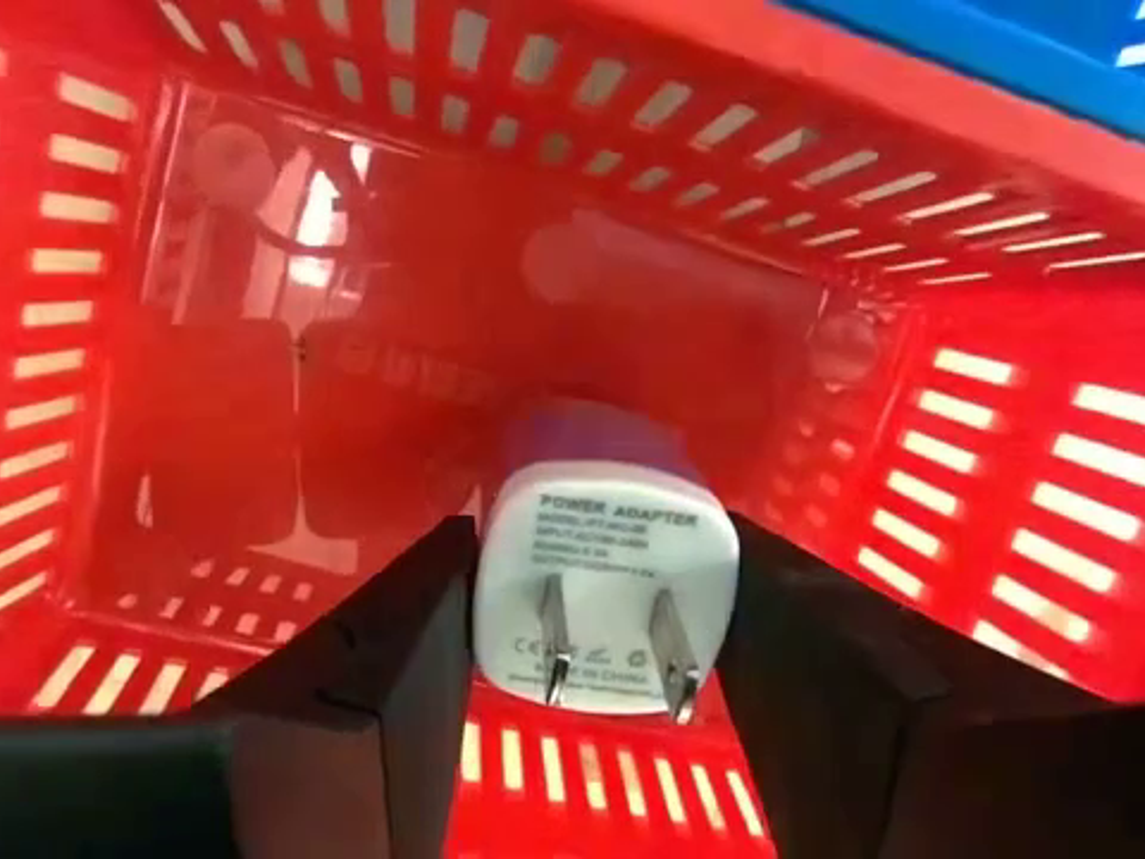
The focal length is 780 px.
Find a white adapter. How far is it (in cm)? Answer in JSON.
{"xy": [611, 549], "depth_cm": 9.1}
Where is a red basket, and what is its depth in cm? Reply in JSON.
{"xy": [695, 215], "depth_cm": 11.7}
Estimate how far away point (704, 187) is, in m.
0.103
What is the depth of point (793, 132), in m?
0.079
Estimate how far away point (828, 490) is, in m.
0.139
